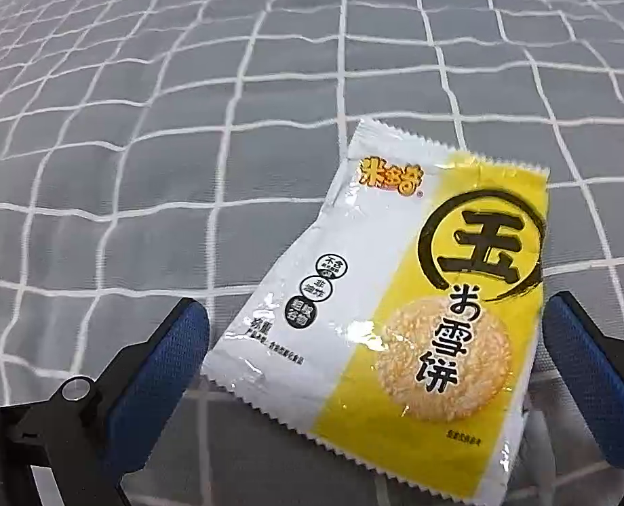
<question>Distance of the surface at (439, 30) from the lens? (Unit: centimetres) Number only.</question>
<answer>19.9</answer>
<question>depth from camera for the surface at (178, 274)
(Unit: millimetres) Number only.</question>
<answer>142</answer>
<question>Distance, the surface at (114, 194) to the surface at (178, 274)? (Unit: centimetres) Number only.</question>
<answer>5.3</answer>
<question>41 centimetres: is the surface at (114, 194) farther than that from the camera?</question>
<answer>no</answer>
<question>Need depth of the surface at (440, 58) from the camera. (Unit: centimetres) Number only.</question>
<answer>18.6</answer>
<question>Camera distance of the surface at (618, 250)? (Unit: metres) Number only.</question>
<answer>0.127</answer>
